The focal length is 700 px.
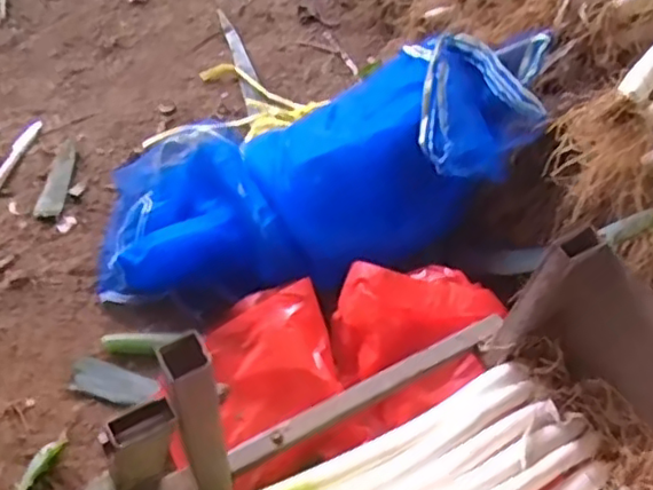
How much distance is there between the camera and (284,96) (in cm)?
102.9

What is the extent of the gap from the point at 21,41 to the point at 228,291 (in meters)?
0.58

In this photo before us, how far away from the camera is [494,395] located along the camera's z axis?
2.049 ft

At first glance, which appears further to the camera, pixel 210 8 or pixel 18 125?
pixel 210 8

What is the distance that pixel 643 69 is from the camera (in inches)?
23.04

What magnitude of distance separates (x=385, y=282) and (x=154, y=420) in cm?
36.4

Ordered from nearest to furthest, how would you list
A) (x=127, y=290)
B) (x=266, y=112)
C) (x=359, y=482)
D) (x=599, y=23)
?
(x=359, y=482) < (x=599, y=23) < (x=127, y=290) < (x=266, y=112)

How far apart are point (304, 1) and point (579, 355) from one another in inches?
29.73

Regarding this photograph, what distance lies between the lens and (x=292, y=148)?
86.9cm

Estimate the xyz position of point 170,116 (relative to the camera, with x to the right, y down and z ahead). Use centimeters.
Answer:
(-22.7, -18.7, 101.4)

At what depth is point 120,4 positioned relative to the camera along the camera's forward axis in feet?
3.72

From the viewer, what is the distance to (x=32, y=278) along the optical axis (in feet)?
2.88

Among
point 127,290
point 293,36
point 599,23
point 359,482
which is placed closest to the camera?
point 359,482

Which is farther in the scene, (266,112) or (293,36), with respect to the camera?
(293,36)

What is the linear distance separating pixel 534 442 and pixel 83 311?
21.58 inches

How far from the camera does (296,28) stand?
1100 mm

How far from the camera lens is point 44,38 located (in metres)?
1.09

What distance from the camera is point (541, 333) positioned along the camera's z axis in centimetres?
61.9

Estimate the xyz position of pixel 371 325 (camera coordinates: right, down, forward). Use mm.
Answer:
(48, 86, 743)

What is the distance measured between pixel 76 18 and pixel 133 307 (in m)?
0.53

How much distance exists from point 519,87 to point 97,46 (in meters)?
0.68

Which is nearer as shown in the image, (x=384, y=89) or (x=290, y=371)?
(x=290, y=371)

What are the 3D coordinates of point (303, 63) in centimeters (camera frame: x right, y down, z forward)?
(-3.6, -27.8, 106.9)
